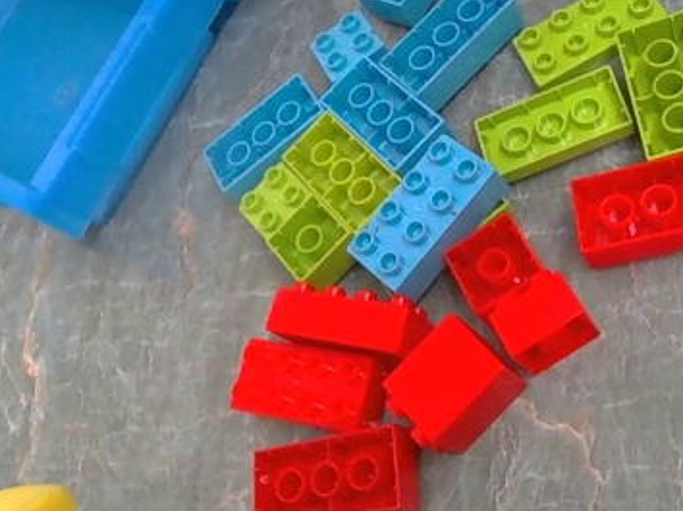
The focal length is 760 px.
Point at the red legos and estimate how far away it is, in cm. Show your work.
Position in the image: (340, 394)
Endpoints: (305, 426), (318, 346)
Apparent span = sqrt((318 - 305)^2 + (426 - 346)^2) = 81 px
Real span: about 3.3 cm
Depth = focal length * real span / apparent span = 760 * 3.3 / 81 = 31.0 cm
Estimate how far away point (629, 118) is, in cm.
31.1
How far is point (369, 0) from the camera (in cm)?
38.2
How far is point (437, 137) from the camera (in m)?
0.335
